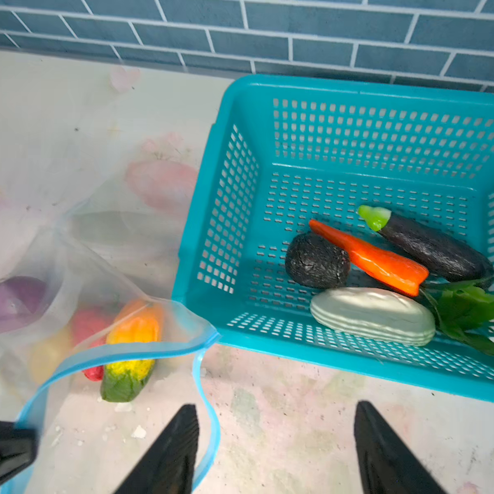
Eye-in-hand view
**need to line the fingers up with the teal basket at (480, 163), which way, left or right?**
right

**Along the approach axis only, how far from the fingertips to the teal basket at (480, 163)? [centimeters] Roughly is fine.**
about 27 centimeters

